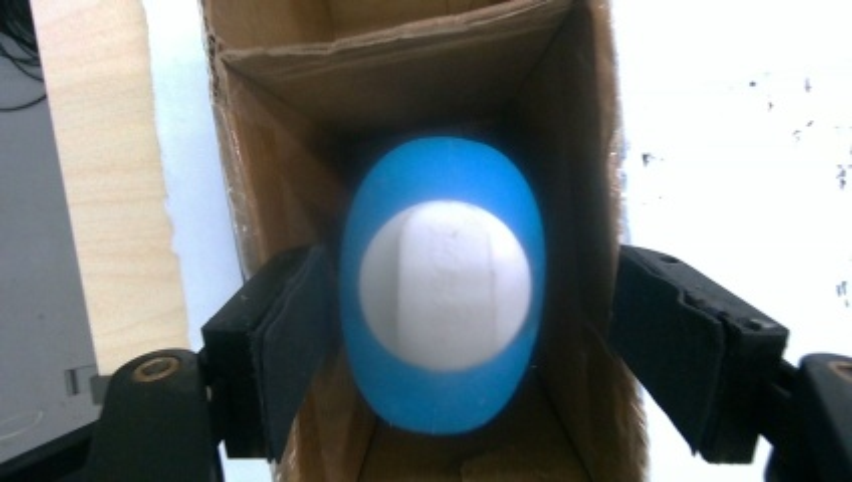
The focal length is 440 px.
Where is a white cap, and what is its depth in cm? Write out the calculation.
Position in the image: (445, 276)
Opposite edges: (360, 286), (531, 286)
Apparent span = 531 - 360 = 171 px
Actual span ≈ 3.1 cm
Depth = focal length * actual span / apparent span = 440 * 3.1 / 171 = 8.0 cm
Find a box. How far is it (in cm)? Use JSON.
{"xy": [346, 75], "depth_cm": 12.9}
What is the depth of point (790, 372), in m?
0.064
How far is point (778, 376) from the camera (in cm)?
6.4
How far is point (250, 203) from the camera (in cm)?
11.5
